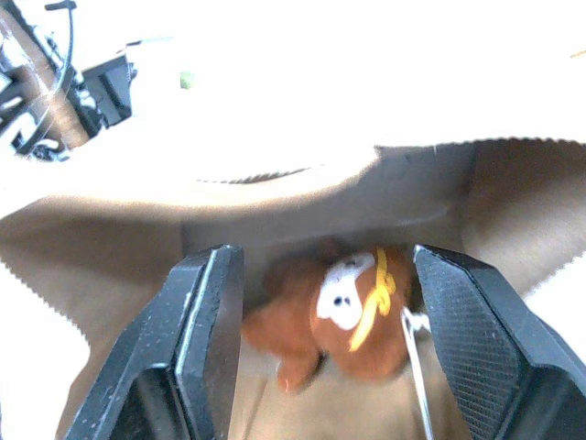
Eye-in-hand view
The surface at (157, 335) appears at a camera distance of 6 centimeters.
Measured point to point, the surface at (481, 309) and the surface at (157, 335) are 6 centimeters apart.
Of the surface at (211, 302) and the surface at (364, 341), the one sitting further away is the surface at (364, 341).
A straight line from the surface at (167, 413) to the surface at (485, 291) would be 6 centimeters long.
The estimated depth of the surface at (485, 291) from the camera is 7 centimeters.
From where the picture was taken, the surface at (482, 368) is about 7 centimeters away.
